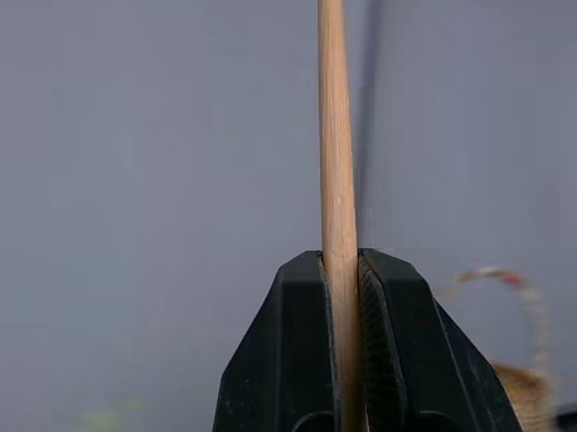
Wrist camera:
Compute the depth of pixel 256,406 in camera coordinates. Measure in centimetres. Digits only. Answer: 6.0
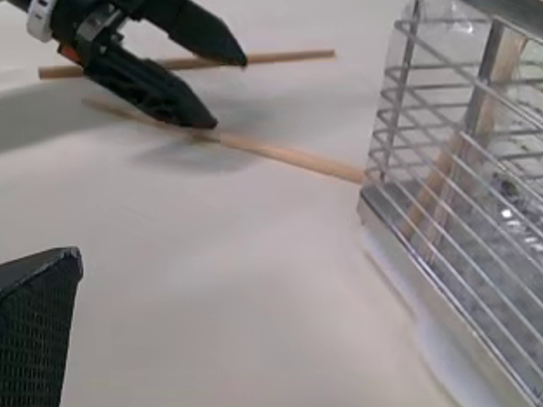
Compute the depth of pixel 52,402 in camera coordinates. Measure in centimetres. Digits only. Answer: 8.4
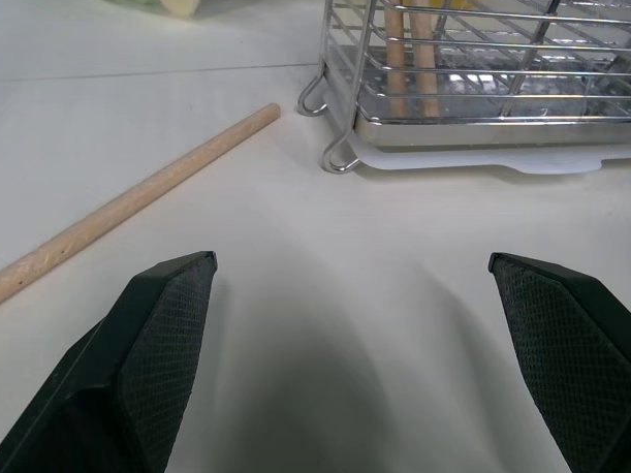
Compute the depth of pixel 199,164 in camera coordinates. Measure in centimetres. Digits only. Answer: 17.0
